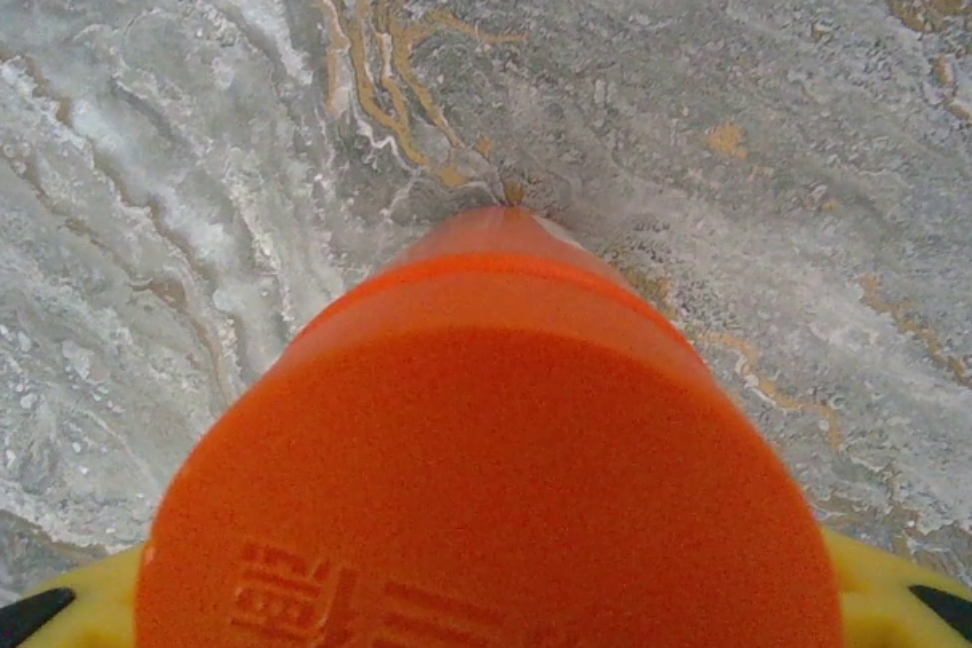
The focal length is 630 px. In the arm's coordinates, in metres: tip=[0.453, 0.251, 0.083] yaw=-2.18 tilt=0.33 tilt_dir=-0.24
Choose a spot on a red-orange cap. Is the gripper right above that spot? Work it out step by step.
Red-orange cap: pixel (490, 465)
Where the gripper would land: (515, 390)
Error right in the picture ≈ 0.005 m, ignoring height (the point only appears left of the landing spot because of the viewpoint)
Error up in the picture ≈ 0.026 m, ignoring height (the point only appears below the landing spot because of the viewpoint)
Picture right, in the arm's axes = (cos(yaw), sin(yaw)) = (cos(-2.18), sin(-2.18)) = (-0.572, -0.820)
Picture up, in the arm's axes = (-sin(yaw), cos(yaw)) = (0.820, -0.572)
Move = error right * picture right + error up * picture up = 0.005 * (-0.572, -0.820) + 0.026 * (0.820, -0.572) = (0.018, -0.019) m
Target = tip + move = (0.453, 0.251) + (0.018, -0.019) = (0.471, 0.232) m
Length of the move = sqrt(0.018^2 + (-0.019)^2) = 0.026 m
Lined up (within 0.02 m)? 0.026 >= 0.02, so no
